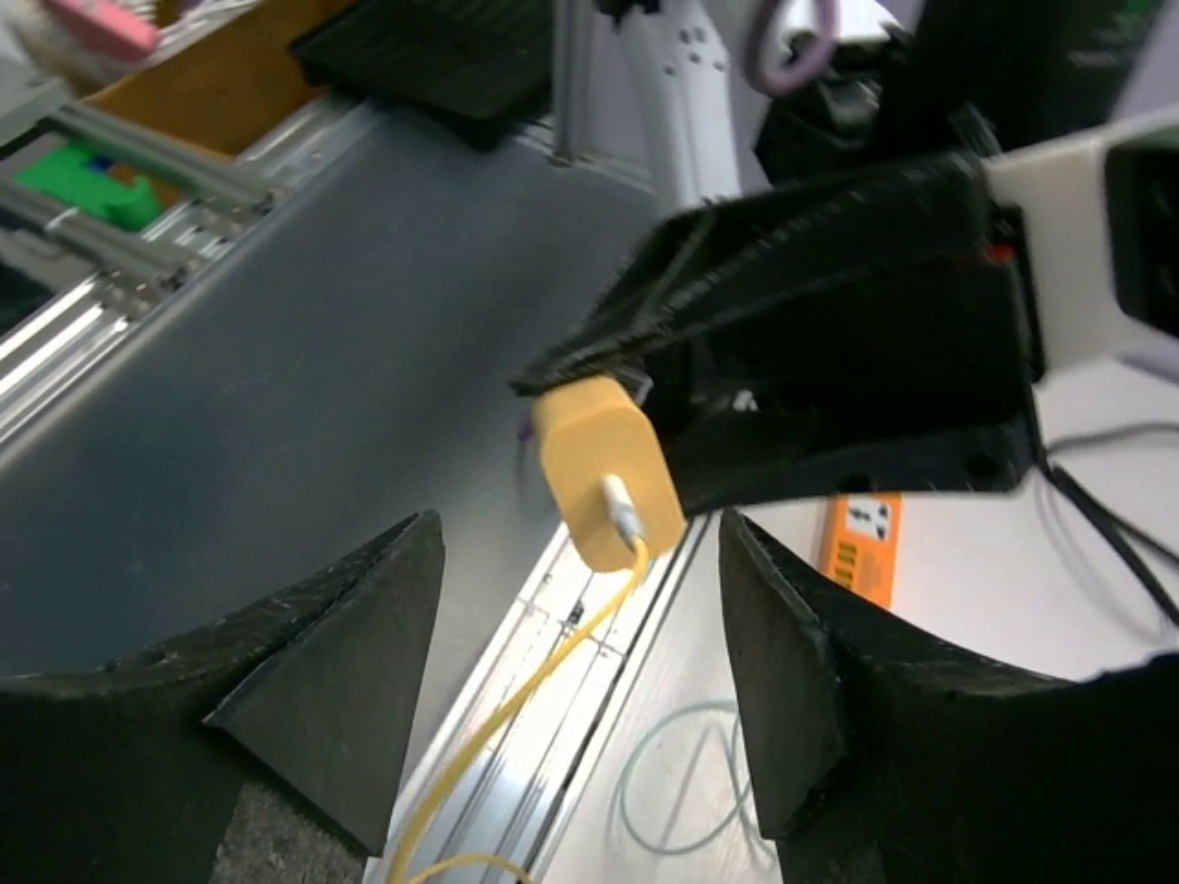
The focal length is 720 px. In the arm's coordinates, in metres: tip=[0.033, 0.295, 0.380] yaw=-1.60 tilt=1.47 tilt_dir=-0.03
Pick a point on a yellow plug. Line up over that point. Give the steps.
Yellow plug: pixel (595, 437)
Where the gripper would land: (547, 791)
Gap right in the image ≈ 0.003 m
Gap up in the image ≈ 0.028 m
Image right, in the arm's axes = (cos(yaw), sin(yaw)) = (cos(-1.60), sin(-1.60)) = (-0.029, -1.000)
Image up, in the arm's axes = (-sin(yaw), cos(yaw)) = (1.000, -0.029)
Move = gap right × image right + gap up × image up = 0.003 × (-0.029, -1.000) + 0.028 × (1.000, -0.029) = (0.028, -0.004) m
New position = tip + move = (0.033, 0.295) + (0.028, -0.004) = (0.061, 0.291) m
Length of the move = √(0.028² + (-0.004)²) = 0.028 m
Lined up to begin with (within 0.02 m)? 0.028 ≥ 0.02, so no
